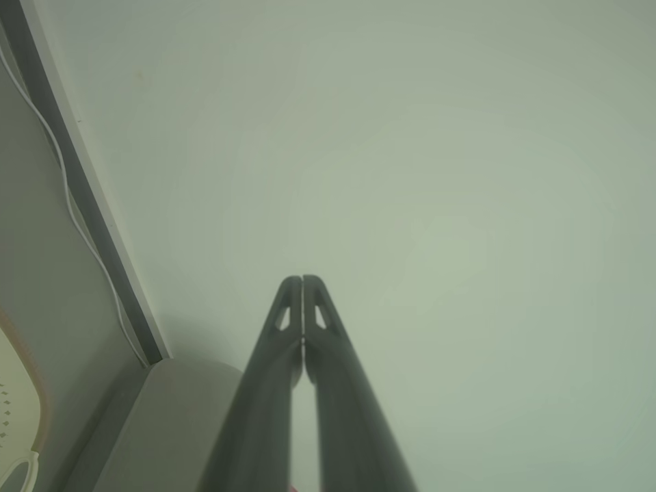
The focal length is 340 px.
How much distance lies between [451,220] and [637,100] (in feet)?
1.175

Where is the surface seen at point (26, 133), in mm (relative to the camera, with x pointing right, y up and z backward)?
(-528, 199, -543)

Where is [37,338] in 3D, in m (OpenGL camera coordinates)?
(-0.510, -0.162, -0.538)

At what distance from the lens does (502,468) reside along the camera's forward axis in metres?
1.105

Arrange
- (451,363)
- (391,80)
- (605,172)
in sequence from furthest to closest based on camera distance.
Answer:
(451,363) → (605,172) → (391,80)

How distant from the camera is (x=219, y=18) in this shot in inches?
20.38

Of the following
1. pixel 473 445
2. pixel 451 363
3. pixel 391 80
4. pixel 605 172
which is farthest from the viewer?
pixel 473 445

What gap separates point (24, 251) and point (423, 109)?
0.726 metres

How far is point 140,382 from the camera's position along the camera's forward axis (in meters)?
0.687

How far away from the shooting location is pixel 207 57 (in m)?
0.544

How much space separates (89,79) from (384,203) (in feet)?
1.903

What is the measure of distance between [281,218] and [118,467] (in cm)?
53.5

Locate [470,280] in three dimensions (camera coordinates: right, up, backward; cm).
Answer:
(31.7, -7.6, -75.7)

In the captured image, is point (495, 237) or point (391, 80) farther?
point (495, 237)

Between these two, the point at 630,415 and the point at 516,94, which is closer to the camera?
the point at 516,94

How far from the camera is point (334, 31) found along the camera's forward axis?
52.8 centimetres

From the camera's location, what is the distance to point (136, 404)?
2.069 feet

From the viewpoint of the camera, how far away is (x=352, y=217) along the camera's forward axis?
684mm

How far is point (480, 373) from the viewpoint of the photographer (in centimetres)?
89.4

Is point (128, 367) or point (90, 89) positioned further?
point (128, 367)

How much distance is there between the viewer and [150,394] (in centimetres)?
65.3

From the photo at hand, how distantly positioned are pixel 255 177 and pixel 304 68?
0.208m

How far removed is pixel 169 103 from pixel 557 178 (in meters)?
0.722
